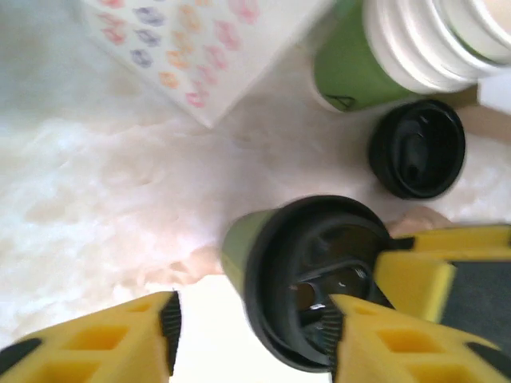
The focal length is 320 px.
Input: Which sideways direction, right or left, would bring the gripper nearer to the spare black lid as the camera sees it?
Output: right
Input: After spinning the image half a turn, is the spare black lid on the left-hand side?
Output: yes
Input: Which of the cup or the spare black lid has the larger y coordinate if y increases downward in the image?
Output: the cup
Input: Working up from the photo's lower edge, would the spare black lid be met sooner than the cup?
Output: no
